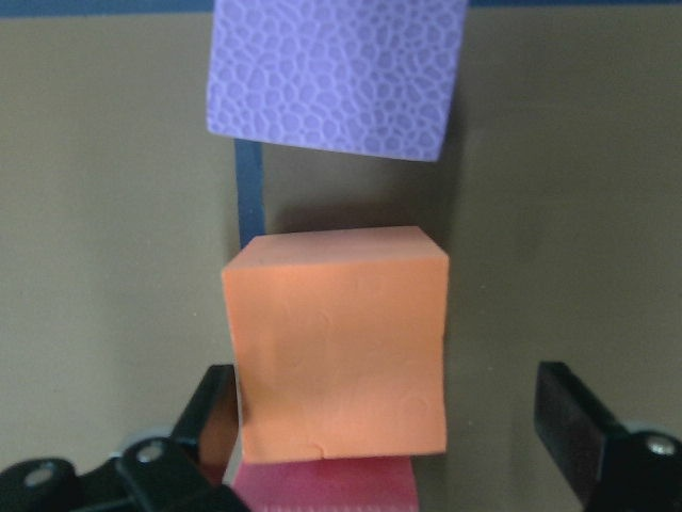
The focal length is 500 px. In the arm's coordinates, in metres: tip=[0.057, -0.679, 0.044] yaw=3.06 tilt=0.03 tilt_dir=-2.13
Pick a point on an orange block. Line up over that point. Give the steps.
Orange block: at (337, 312)
Where the gripper would land: (385, 375)
Error right in the picture ≈ -0.014 m
Error up in the picture ≈ 0.028 m
Picture right, in the arm's axes = (cos(yaw), sin(yaw)) = (cos(3.06), sin(3.06)) = (-0.997, 0.082)
Picture up, in the arm's axes = (-sin(yaw), cos(yaw)) = (-0.082, -0.997)
Move = error right × picture right + error up × picture up = -0.014 × (-0.997, 0.082) + 0.028 × (-0.082, -0.997) = (0.012, -0.029) m
New position = tip + move = (0.057, -0.679) + (0.012, -0.029) = (0.069, -0.708) m
Distance to move = √(0.012² + (-0.029)²) = 0.031 m
Lined up to begin with (within 0.02 m)? 0.031 ≥ 0.02, so no
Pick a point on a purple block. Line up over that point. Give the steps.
Purple block: at (335, 75)
Where the gripper would land: (385, 375)
Error right in the picture ≈ -0.013 m
Error up in the picture ≈ 0.088 m
Picture right, in the arm's axes = (cos(yaw), sin(yaw)) = (cos(3.06), sin(3.06)) = (-0.997, 0.082)
Picture up, in the arm's axes = (-sin(yaw), cos(yaw)) = (-0.082, -0.997)
Move = error right × picture right + error up × picture up = -0.013 × (-0.997, 0.082) + 0.088 × (-0.082, -0.997) = (0.006, -0.089) m
New position = tip + move = (0.057, -0.679) + (0.006, -0.089) = (0.063, -0.768) m
Distance to move = √(0.006² + (-0.089)²) = 0.089 m
Lined up to begin with (within 0.02 m)? 0.089 ≥ 0.02, so no
